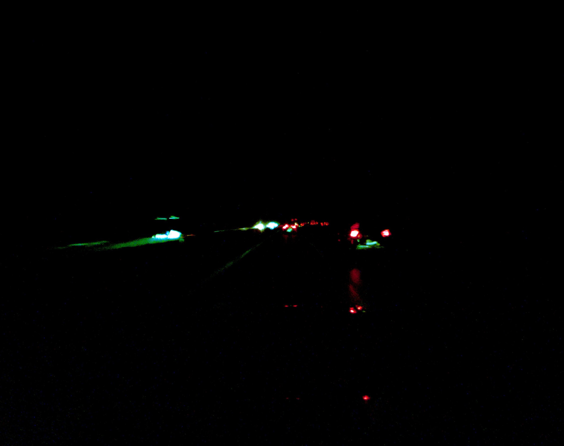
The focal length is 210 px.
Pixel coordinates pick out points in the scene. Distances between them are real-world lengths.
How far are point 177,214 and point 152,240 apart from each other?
25947mm

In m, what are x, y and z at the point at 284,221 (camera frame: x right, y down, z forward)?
(-0.21, 0.02, 28.83)

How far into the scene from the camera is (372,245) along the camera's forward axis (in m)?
8.14

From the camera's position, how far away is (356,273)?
21.2 ft

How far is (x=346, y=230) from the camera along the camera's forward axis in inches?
421

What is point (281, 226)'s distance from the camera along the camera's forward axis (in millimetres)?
28904

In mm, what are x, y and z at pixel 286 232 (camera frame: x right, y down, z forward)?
(0, 1377, 28913)

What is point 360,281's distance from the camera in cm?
572

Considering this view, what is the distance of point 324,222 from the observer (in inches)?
2850

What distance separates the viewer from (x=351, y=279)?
19.1ft

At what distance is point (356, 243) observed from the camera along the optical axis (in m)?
8.45

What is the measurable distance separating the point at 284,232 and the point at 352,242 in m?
20.6

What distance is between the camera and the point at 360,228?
8.44m

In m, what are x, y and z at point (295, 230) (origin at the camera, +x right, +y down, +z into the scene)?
(1.34, 1.21, 28.91)
